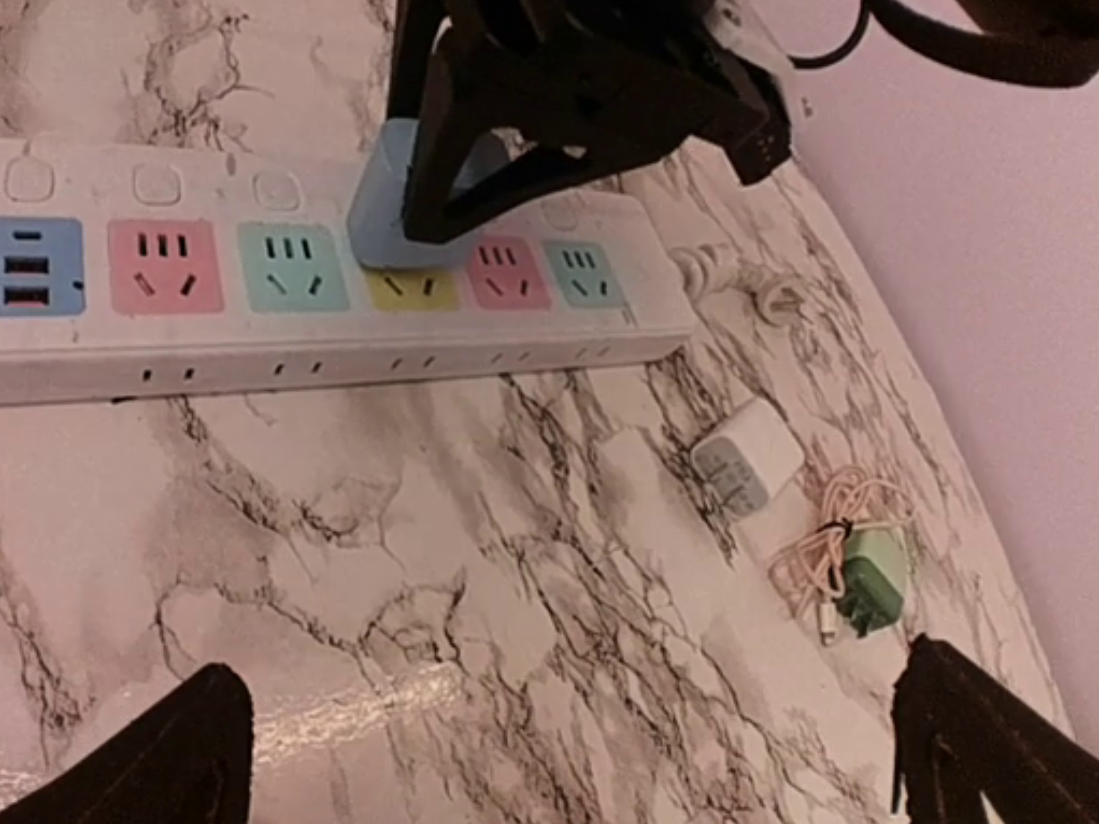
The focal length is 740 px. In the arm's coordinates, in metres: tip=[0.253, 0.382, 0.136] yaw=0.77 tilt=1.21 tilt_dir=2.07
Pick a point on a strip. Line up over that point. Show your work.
Strip: at (300, 347)
Where the gripper would land: (307, 760)
Gap right in the picture ≈ -0.029 m
Gap up in the picture ≈ 0.113 m
Picture right, in the arm's axes = (cos(yaw), sin(yaw)) = (cos(0.77), sin(0.77)) = (0.718, 0.696)
Picture up, in the arm's axes = (-sin(yaw), cos(yaw)) = (-0.696, 0.718)
Move = gap right × picture right + gap up × picture up = -0.029 × (0.718, 0.696) + 0.113 × (-0.696, 0.718) = (-0.099, 0.061) m
Target = tip + move = (0.253, 0.382) + (-0.099, 0.061) = (0.154, 0.443) m
Length of the move = √((-0.099)² + 0.061²) = 0.116 m
Lined up before the move (within 0.02 m)? 0.116 ≥ 0.02, so no
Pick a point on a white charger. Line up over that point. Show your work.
White charger: at (749, 459)
Where the gripper would land: (307, 760)
Gap right in the picture ≈ 0.166 m
Gap up in the picture ≈ 0.134 m
Picture right, in the arm's axes = (cos(yaw), sin(yaw)) = (cos(0.77), sin(0.77)) = (0.718, 0.696)
Picture up, in the arm's axes = (-sin(yaw), cos(yaw)) = (-0.696, 0.718)
Move = gap right × picture right + gap up × picture up = 0.166 × (0.718, 0.696) + 0.134 × (-0.696, 0.718) = (0.026, 0.212) m
Target = tip + move = (0.253, 0.382) + (0.026, 0.212) = (0.279, 0.594) m
Length of the move = √(0.026² + 0.212²) = 0.214 m
Lined up before the move (within 0.02 m)? 0.214 ≥ 0.02, so no
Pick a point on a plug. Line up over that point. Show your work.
Plug: at (398, 220)
Where the gripper would land: (307, 760)
Gap right in the picture ≈ -0.014 m (measured parallel to the ground, though from here the point appears right of the landing spot)
Gap up in the picture ≈ 0.148 m
Picture right, in the arm's axes = (cos(yaw), sin(yaw)) = (cos(0.77), sin(0.77)) = (0.718, 0.696)
Picture up, in the arm's axes = (-sin(yaw), cos(yaw)) = (-0.696, 0.718)
Move = gap right × picture right + gap up × picture up = -0.014 × (0.718, 0.696) + 0.148 × (-0.696, 0.718) = (-0.113, 0.097) m
Target = tip + move = (0.253, 0.382) + (-0.113, 0.097) = (0.140, 0.479) m
Length of the move = √((-0.113)² + 0.097²) = 0.149 m
Lined up before the move (within 0.02 m)? 0.149 ≥ 0.02, so no
